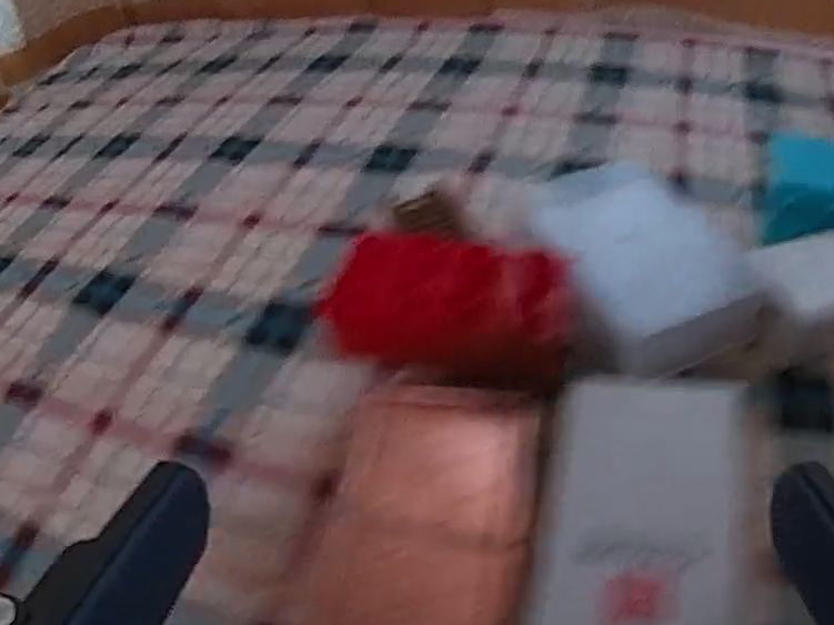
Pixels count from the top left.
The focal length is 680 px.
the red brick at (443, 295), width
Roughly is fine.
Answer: 4cm
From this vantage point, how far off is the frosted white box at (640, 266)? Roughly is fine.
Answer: 19cm
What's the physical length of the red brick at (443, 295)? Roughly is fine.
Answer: 6cm
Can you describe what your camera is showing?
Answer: A blurry view of several box-like items in different colours lying on a checked cloth, with the dark tips of a gripper at the lower edges.
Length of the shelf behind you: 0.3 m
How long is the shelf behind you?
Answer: The shelf behind me is 0.3 m long.
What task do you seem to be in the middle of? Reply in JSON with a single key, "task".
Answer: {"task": "reaching towards a group of boxes and packets, possibly to pick one up"}
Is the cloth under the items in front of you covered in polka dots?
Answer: No, it has a checked pattern.
